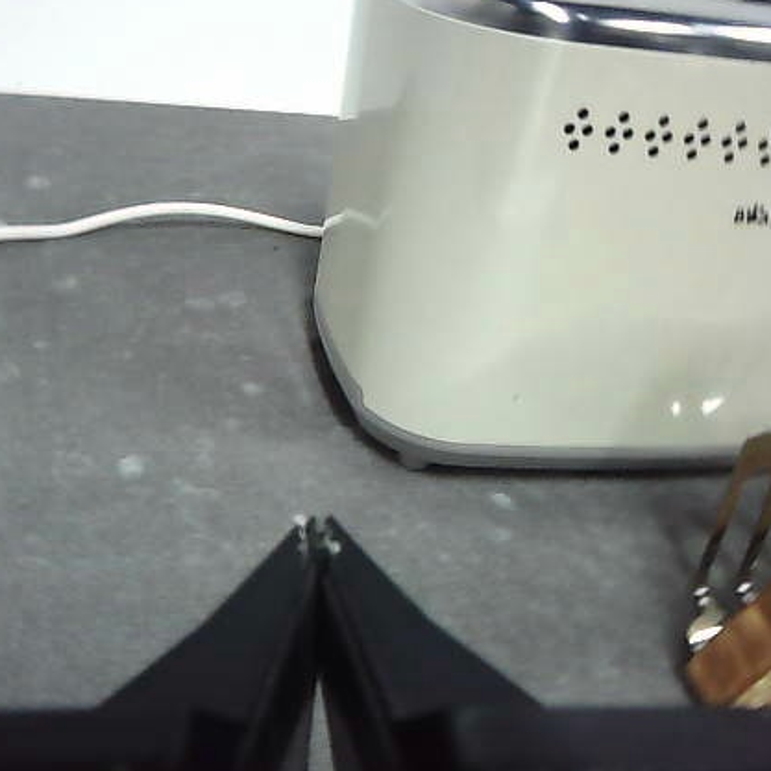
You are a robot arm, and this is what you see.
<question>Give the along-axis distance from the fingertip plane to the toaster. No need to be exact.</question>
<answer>162 millimetres.</answer>
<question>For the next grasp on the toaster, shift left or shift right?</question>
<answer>right</answer>
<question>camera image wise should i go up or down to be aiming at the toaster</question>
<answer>Up, in the image.</answer>
